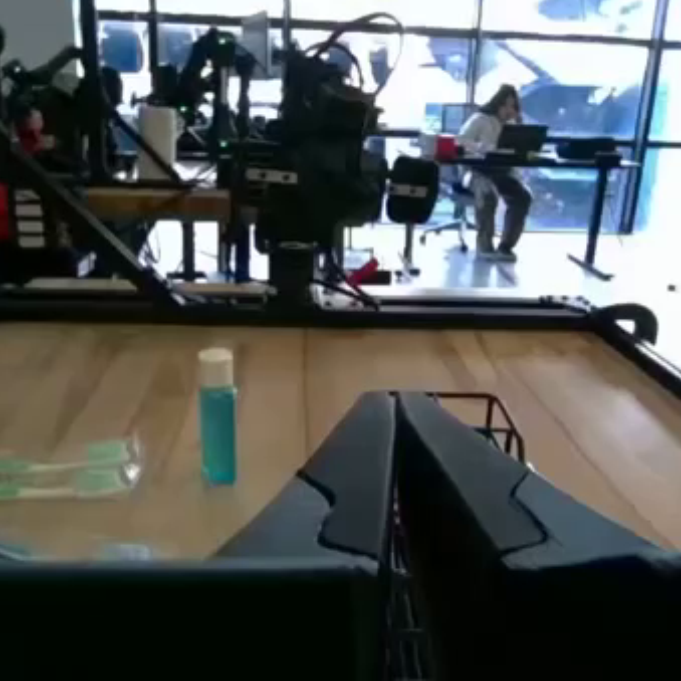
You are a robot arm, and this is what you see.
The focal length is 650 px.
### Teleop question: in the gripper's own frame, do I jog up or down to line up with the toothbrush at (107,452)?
It's down in the gripper's frame.

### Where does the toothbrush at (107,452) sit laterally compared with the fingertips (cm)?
Roughly 18.3 centimetres left for the toothbrush at (107,452).

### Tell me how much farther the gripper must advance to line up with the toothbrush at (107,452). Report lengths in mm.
309 millimetres forward.

